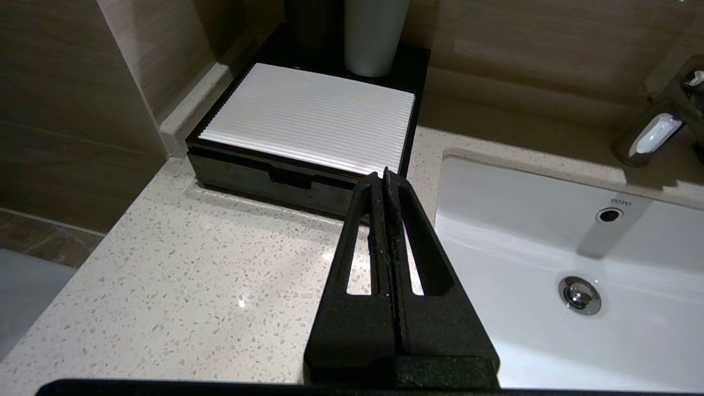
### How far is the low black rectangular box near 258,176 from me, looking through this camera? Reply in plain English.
The low black rectangular box near 258,176 has a depth from the camera of 34.5 cm.

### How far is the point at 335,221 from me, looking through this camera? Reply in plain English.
The point at 335,221 has a depth from the camera of 37.4 cm.

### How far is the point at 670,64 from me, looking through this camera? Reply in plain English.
The point at 670,64 has a depth from the camera of 43.3 cm.

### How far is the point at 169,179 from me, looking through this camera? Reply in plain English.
The point at 169,179 has a depth from the camera of 39.3 cm.

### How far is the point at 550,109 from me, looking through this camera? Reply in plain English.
The point at 550,109 has a depth from the camera of 49.5 cm.

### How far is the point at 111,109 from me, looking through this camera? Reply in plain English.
The point at 111,109 has a depth from the camera of 37.2 cm.

